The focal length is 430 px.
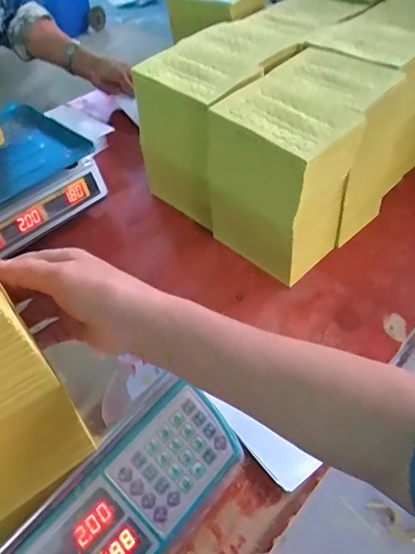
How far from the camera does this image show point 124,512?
40.8 cm

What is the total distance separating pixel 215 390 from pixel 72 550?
0.686 ft

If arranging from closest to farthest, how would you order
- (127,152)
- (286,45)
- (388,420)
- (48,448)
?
(388,420), (48,448), (286,45), (127,152)

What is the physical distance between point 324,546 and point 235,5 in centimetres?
125.1

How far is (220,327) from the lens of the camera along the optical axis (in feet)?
1.040

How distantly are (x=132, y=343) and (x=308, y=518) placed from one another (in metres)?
1.049

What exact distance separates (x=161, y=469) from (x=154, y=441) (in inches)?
1.11

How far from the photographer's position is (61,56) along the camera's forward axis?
94.7cm

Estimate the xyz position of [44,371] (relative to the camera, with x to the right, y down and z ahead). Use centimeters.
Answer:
(-11.4, 6.6, 30.4)

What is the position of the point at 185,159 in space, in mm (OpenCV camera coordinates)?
(-34, -177, 652)

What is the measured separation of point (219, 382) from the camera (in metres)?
0.325

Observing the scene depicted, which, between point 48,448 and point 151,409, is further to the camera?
point 151,409

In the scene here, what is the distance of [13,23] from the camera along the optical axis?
945mm

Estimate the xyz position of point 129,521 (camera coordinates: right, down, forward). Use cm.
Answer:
(-7.3, 23.0, 40.7)

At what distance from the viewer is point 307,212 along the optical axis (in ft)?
1.818

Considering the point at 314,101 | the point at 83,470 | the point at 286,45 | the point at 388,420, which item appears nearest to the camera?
the point at 388,420

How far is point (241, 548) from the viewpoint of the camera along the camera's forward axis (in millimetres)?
438

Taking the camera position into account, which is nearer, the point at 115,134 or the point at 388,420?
the point at 388,420

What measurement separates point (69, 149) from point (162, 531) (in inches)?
23.20

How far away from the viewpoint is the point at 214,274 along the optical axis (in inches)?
26.26

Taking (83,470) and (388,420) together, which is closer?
(388,420)

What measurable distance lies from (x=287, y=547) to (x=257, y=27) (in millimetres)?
1214

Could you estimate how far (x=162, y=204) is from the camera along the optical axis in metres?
0.781
